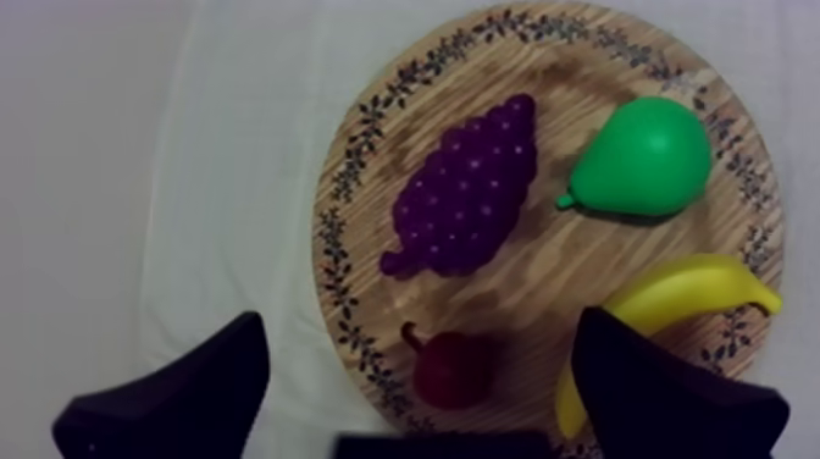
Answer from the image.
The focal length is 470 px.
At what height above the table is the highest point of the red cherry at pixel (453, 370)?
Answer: 46 millimetres
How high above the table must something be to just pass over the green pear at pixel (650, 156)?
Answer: 62 millimetres
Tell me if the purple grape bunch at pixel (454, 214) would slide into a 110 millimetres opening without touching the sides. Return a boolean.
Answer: True
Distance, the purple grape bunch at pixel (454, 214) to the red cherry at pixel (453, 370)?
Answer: 92 millimetres
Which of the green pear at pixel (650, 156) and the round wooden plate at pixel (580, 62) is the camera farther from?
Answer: The round wooden plate
